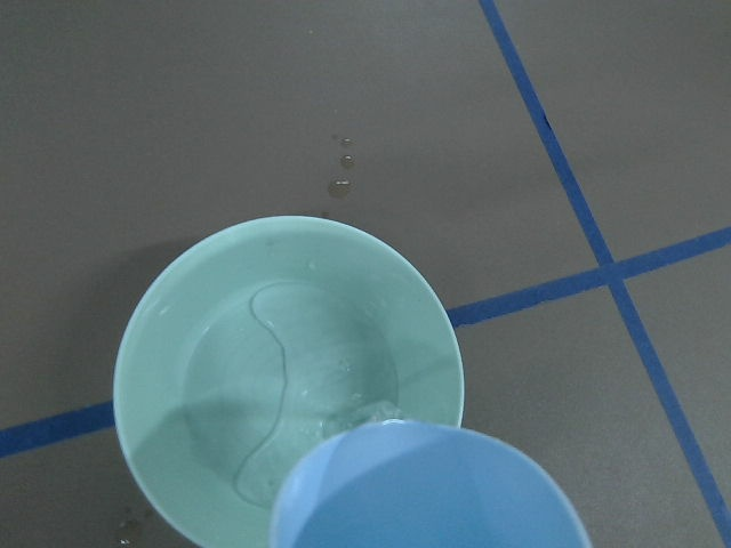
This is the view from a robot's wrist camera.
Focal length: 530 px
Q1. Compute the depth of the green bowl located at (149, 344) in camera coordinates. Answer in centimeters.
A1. 18.7 centimeters

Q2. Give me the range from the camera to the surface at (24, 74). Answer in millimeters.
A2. 246 millimeters

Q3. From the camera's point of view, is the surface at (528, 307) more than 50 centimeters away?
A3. No

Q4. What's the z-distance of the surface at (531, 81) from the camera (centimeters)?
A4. 31.4 centimeters

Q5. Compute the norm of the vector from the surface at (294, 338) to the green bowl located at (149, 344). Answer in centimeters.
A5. 6.1 centimeters

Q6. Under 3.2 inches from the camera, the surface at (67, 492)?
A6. No

